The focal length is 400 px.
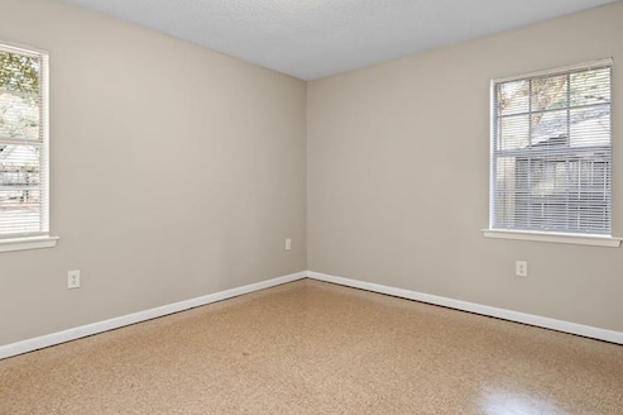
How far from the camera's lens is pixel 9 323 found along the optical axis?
8.19 feet

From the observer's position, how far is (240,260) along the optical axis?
4.09 m

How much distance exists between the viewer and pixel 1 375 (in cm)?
226

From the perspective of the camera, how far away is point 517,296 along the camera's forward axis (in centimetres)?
345

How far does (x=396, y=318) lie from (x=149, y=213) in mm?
2240

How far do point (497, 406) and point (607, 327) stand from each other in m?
1.50

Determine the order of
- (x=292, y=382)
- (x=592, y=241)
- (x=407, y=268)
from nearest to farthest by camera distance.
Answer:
(x=292, y=382) < (x=592, y=241) < (x=407, y=268)

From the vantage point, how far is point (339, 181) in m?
4.57

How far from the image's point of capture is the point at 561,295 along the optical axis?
10.6 ft

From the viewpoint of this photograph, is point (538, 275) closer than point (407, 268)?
Yes

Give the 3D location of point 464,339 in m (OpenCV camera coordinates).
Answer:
(1.09, 0.95, 3.04)

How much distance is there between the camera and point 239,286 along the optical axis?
161 inches

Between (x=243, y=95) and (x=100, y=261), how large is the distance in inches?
82.3

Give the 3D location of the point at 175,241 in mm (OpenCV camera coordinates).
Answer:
(-1202, 292, 3472)

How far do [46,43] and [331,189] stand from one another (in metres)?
3.04

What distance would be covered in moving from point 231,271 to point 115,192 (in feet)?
4.66

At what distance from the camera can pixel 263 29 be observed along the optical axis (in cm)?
323

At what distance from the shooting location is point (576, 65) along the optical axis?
10.2 feet

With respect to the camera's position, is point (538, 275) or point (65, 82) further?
point (538, 275)

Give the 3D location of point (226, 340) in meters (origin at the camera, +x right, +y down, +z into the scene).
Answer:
(-0.61, 0.95, 2.90)

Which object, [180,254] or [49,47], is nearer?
[49,47]

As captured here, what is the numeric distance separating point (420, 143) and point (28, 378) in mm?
3533

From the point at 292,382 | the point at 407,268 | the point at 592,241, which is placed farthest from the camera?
the point at 407,268
